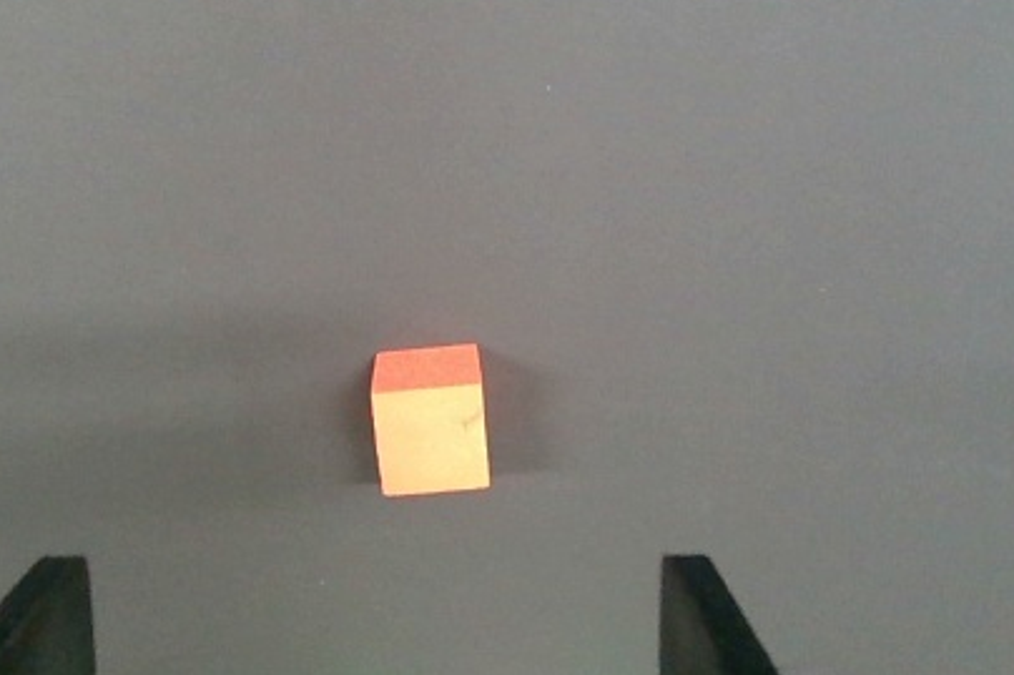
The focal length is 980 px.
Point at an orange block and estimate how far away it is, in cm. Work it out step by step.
Position in the image: (430, 422)
Opposite edges: (422, 347), (434, 492)
Span in pixels = √((434 − 422)² + (492 − 347)²) = 145 px
Physical span ≈ 8.2 cm
Distance = focal length × physical span / span in pixels = 980 × 8.2 / 145 = 55.4 cm
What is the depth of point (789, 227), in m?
0.550
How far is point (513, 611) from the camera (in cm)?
61.8
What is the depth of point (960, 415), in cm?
58.0
